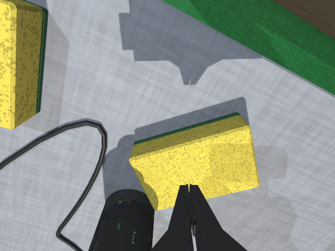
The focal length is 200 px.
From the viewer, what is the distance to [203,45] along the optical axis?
161mm

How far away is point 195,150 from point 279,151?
0.332 feet

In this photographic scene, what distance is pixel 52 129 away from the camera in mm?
196

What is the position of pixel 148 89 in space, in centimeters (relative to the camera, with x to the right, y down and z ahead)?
(-1.8, -3.2, 17.8)

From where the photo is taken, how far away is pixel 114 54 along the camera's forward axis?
164mm

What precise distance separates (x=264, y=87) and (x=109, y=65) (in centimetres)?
13.8

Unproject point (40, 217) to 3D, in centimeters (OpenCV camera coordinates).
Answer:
(-16.3, 11.9, 25.3)

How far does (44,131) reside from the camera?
197 mm

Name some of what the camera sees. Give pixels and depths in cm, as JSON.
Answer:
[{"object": "sponge", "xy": [196, 160], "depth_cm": 17.4}]

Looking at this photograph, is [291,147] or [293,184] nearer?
[291,147]

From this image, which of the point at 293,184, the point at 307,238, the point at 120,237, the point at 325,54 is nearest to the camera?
the point at 120,237

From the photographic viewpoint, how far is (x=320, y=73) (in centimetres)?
102.2

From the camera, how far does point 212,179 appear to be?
0.184 metres

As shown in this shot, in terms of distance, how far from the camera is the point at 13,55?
13.0 centimetres

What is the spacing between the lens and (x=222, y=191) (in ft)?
0.626

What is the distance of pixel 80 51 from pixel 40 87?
5.0cm

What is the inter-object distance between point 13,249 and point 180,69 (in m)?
0.346

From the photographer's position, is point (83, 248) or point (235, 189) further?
point (83, 248)
